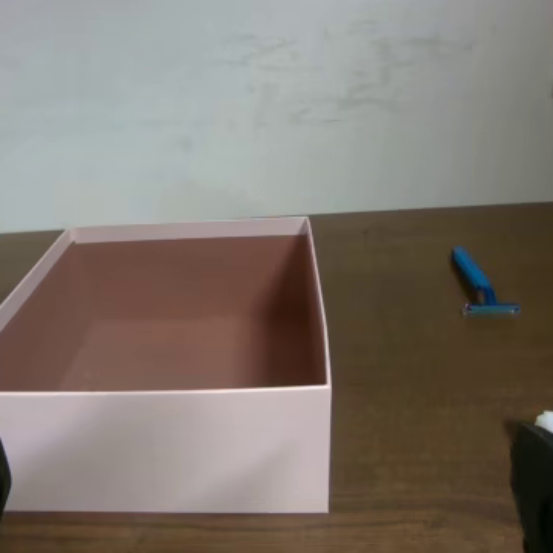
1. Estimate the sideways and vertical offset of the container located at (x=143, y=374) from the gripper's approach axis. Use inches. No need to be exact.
Left by 3 inches, down by 6 inches.
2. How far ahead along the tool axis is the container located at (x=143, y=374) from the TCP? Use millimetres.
243 millimetres.
